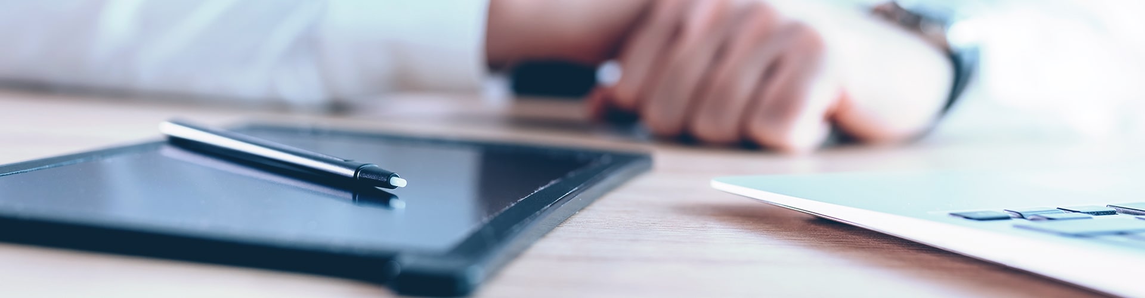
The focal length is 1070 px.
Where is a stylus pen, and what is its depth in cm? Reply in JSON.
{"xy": [278, 155], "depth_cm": 48.7}
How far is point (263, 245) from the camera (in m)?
0.351
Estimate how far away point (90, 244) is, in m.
0.366
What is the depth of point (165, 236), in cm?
35.8
